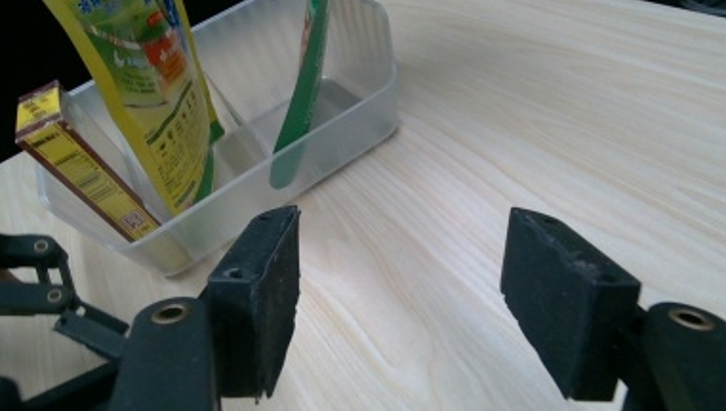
Q: What's the length of the vector from point x=427, y=25 to point x=389, y=164?
A: 20.0 centimetres
B: 31.8 centimetres
A: A
Q: What's the length of the vector from point x=73, y=318 to point x=446, y=261?
A: 8.7 centimetres
B: 39.5 centimetres
C: 84.4 centimetres
D: 18.5 centimetres
A: D
Q: What's the length of the vector from point x=517, y=242 to point x=33, y=252?
A: 34.6 centimetres
B: 19.1 centimetres
A: B
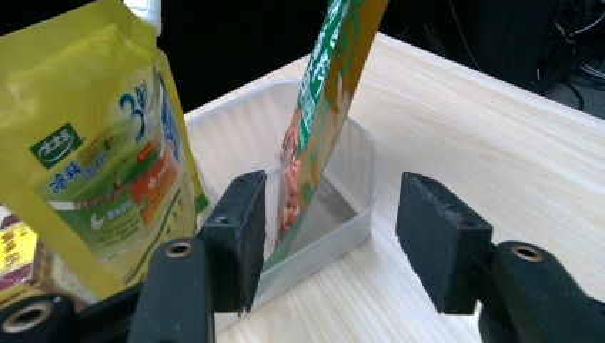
Q: What's the length of the vector from point x=102, y=77 to point x=413, y=79?
A: 36.2 centimetres
B: 7.6 centimetres
C: 16.6 centimetres
D: 3.5 centimetres
A: A
Q: What's the length of the vector from point x=390, y=200 to point x=180, y=129?
A: 4.2 centimetres
B: 8.9 centimetres
C: 39.4 centimetres
D: 18.8 centimetres
A: D
Q: What's the length of the vector from point x=159, y=123 to point x=177, y=127?
A: 3.8 centimetres
B: 6.8 centimetres
A: A
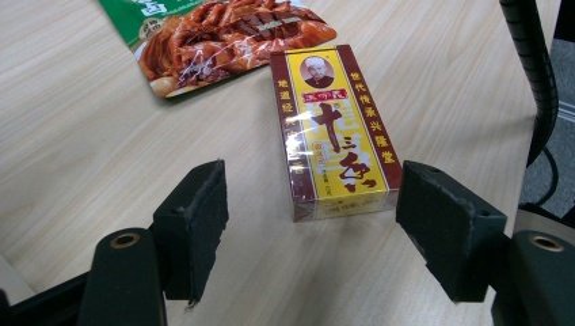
Q: What's the length of the vector from point x=236, y=165 to point x=345, y=194?
A: 11.2 centimetres
B: 4.7 centimetres
C: 7.2 centimetres
A: C
Q: What's the length of the vector from point x=162, y=146 to point x=227, y=238?
A: 12.5 centimetres
B: 7.9 centimetres
A: B
Q: What's the length of the vector from point x=121, y=265 to point x=205, y=110?
A: 77.6 centimetres
B: 35.5 centimetres
C: 16.2 centimetres
A: C
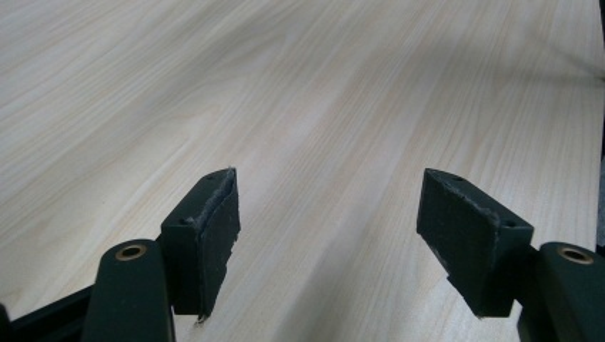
Q: What's the length of the vector from point x=448, y=136 to point x=103, y=305?
A: 5.6 centimetres
B: 10.5 centimetres
C: 19.7 centimetres
A: C
Q: What's the length of the vector from point x=257, y=47 to point x=490, y=128?
A: 29.9 centimetres
B: 18.2 centimetres
A: B
Q: What's the length of the vector from point x=234, y=278 to point x=27, y=235?
A: 25.0 centimetres
B: 11.5 centimetres
A: B
